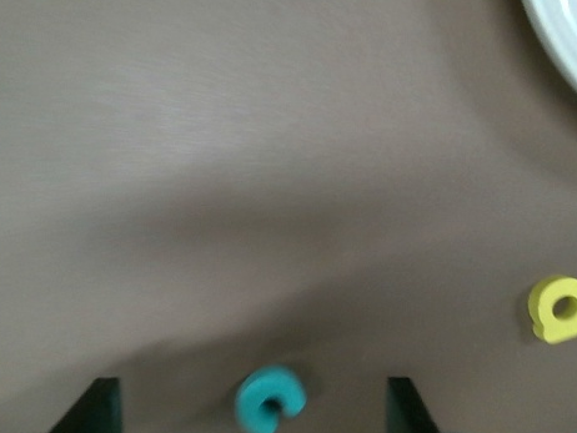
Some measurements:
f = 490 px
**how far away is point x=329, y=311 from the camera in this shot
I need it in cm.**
19.2

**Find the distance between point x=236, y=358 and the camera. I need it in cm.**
18.9

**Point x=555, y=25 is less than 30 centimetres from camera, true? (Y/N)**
Y

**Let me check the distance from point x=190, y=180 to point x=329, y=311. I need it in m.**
0.074

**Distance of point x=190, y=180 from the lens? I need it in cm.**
18.0

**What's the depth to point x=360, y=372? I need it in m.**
0.195

